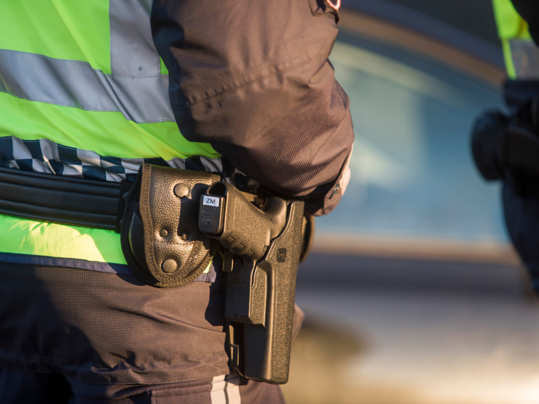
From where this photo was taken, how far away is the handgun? around 67.6cm
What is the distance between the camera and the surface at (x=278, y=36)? around 58.7cm
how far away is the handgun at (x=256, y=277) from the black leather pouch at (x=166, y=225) around 11.5cm
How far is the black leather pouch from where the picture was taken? around 63.0cm
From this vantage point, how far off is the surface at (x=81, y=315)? around 63.4cm
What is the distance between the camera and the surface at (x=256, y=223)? around 66.0cm
